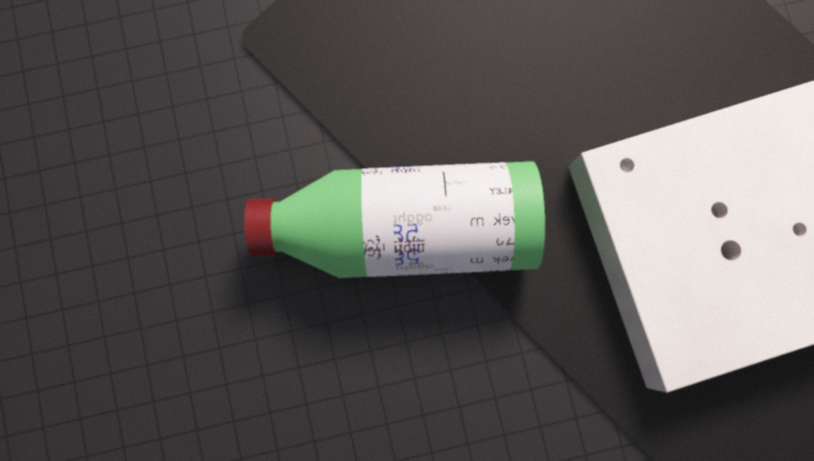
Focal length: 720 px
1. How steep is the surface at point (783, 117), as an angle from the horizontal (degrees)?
0
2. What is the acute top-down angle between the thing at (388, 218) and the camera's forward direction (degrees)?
86
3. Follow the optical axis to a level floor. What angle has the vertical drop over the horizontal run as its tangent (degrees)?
82
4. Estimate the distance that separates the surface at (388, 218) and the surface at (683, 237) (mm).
156
